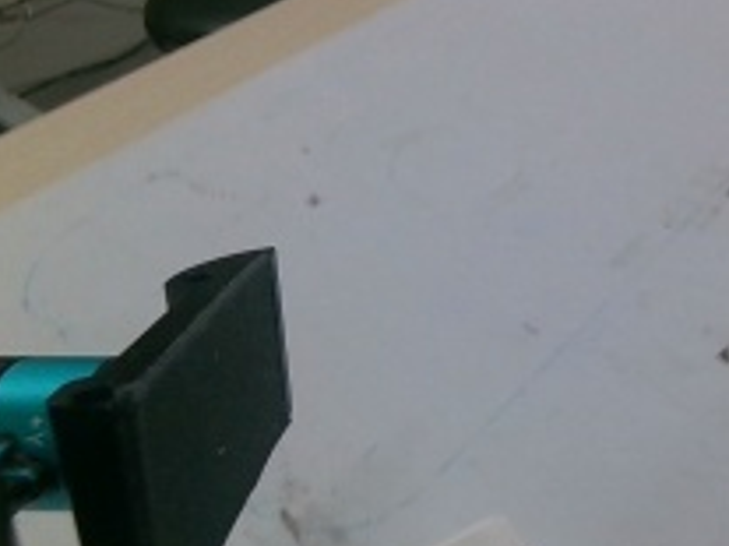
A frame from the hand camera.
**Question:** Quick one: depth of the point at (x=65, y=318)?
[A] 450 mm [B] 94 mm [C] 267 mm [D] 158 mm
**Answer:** C

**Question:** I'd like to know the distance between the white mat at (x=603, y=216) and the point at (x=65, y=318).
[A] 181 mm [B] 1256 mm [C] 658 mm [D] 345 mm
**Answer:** A

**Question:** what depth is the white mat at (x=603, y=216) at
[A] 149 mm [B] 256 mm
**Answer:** B

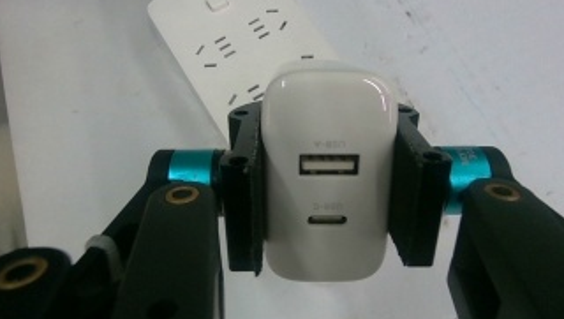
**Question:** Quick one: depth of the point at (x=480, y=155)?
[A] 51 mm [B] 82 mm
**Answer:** B

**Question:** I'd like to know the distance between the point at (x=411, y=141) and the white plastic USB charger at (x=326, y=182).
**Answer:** 22 mm

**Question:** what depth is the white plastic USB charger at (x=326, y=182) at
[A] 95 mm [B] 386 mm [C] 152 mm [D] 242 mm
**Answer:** A

